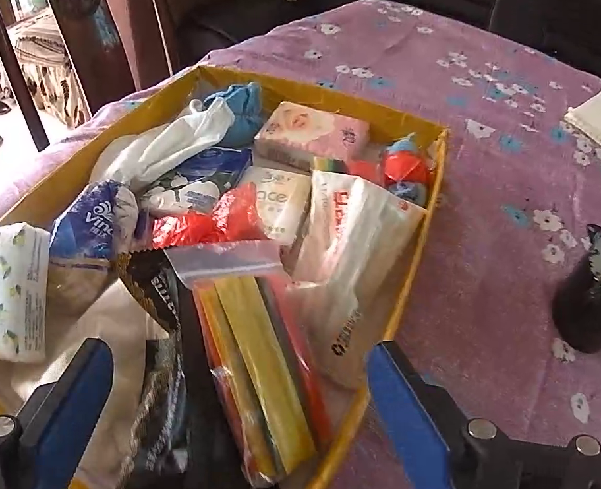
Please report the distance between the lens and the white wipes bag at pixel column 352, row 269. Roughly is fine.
about 19 centimetres
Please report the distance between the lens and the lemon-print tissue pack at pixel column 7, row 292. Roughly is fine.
about 16 centimetres
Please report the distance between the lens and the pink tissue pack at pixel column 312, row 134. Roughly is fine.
about 29 centimetres
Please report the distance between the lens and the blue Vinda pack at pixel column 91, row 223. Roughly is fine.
about 22 centimetres
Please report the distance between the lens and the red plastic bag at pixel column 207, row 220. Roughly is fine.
about 21 centimetres
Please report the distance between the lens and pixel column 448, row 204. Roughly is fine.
about 29 centimetres
